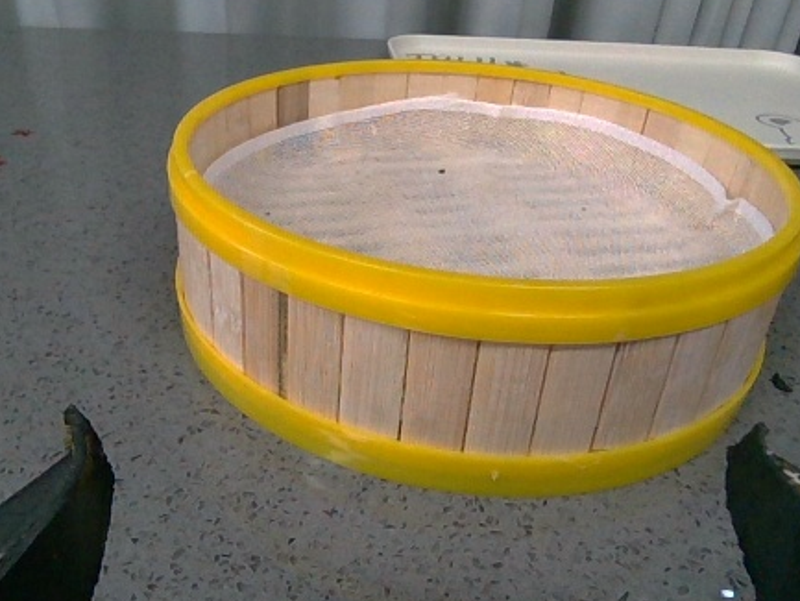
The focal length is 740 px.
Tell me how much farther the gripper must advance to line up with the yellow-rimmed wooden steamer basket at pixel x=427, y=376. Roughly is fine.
Roughly 8cm.
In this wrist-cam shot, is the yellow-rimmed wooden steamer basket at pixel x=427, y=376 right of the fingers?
yes
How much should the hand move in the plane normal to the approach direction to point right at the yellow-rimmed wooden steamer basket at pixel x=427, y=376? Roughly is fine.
Right by 1cm, down by 4cm.
